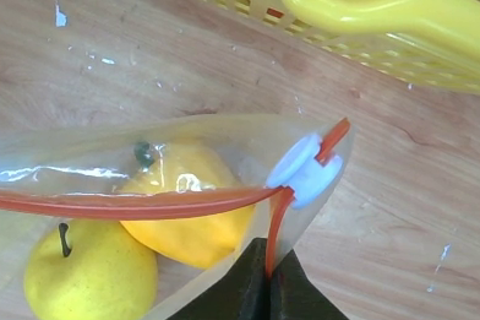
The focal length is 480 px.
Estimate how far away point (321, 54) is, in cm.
34.6
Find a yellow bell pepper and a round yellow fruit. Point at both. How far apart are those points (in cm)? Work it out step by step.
Yellow bell pepper: pixel (201, 242), depth: about 28.4 cm
Round yellow fruit: pixel (101, 286), depth: about 27.8 cm
Difference across the image: about 6.4 cm
Depth difference = 28.4 - 27.8 = 0.6 cm
Distance = sqrt(difference across the image^2 + depth difference^2) = sqrt(6.4^2 + 0.6^2) = 6.4 cm
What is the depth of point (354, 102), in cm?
35.4
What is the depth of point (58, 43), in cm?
32.6
